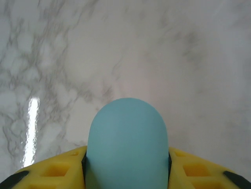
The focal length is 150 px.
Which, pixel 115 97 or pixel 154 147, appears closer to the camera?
pixel 154 147

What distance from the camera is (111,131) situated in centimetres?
7.5

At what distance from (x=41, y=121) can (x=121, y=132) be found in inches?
6.18

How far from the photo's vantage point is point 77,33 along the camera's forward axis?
0.240 m

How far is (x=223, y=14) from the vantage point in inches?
11.46

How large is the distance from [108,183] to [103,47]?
0.203 m

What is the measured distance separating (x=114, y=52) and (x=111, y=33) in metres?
0.034

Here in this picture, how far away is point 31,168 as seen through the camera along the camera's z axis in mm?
64

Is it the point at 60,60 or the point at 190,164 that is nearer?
the point at 190,164

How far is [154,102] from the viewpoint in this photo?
0.216m

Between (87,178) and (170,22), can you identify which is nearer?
(87,178)

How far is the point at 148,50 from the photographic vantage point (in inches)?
9.59

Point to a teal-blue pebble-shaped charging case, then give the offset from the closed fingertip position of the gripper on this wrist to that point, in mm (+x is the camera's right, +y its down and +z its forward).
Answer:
(126,146), offset (-1, -11, -21)

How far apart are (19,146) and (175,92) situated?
0.214m

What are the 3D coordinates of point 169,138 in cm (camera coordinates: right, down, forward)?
(5.7, 5.8, 20.1)

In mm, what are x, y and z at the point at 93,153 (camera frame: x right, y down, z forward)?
(-16, 29, 76)

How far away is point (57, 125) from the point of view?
191 mm

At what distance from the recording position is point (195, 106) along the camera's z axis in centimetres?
22.0
